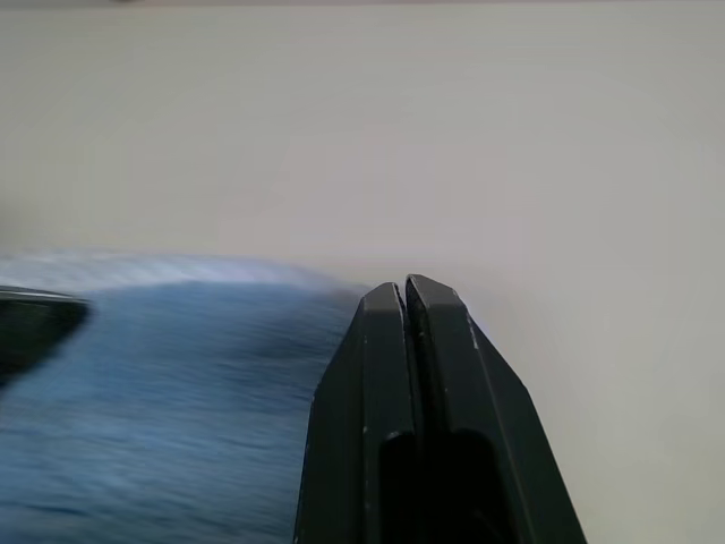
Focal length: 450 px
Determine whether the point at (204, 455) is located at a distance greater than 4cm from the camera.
yes
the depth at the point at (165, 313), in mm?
approx. 111mm
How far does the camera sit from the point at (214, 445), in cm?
approx. 9.1cm
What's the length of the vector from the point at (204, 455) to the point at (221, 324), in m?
approx. 0.029m
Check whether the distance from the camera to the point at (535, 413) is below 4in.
yes
